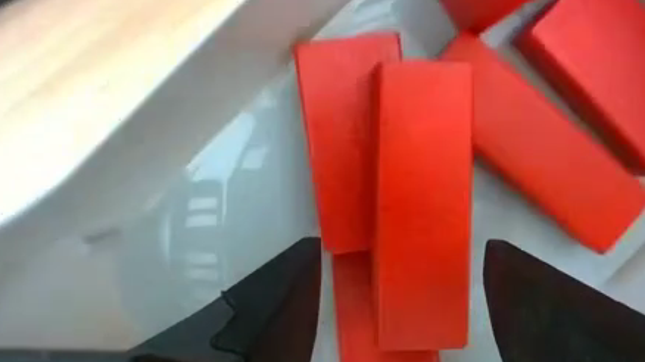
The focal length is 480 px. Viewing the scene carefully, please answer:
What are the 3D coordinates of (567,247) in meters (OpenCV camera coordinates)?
(0.086, 0.024, 0.160)

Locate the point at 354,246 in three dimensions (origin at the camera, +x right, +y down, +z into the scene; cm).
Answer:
(1.0, 2.0, 14.3)

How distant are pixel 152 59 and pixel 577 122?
5.58 inches

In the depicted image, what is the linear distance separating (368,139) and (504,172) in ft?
0.142

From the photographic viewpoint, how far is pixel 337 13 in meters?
0.157

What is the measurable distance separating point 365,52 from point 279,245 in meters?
0.068

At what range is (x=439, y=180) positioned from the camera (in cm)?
13.0

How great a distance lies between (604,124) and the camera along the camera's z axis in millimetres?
143

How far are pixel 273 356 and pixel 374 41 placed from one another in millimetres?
99

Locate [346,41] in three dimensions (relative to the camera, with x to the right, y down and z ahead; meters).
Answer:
(0.007, -0.041, 0.141)

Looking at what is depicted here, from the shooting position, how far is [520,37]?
145mm

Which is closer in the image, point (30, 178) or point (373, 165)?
point (373, 165)

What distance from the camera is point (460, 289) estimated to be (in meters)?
0.130

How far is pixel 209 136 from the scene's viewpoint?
6.09 inches

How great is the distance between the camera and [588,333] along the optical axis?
0.203ft

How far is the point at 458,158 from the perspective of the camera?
12.9 centimetres

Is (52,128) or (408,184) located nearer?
(408,184)

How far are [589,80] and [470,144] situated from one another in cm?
4.6

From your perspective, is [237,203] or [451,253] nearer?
[451,253]

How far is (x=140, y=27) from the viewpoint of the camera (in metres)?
0.159

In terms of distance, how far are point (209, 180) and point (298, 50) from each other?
0.050 meters
